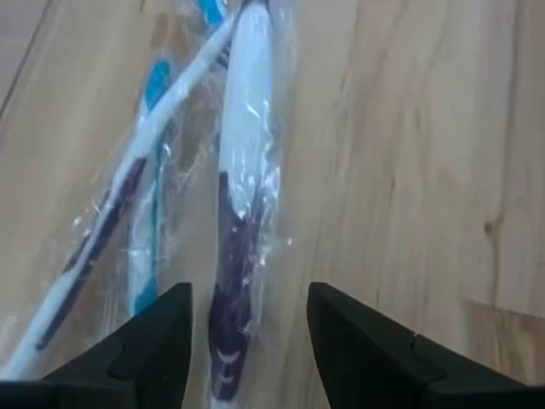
how far is the hand from the wrapped white-and-purple brush at column 235, row 246 at the finger tips
Answer in cm. -> 1.7
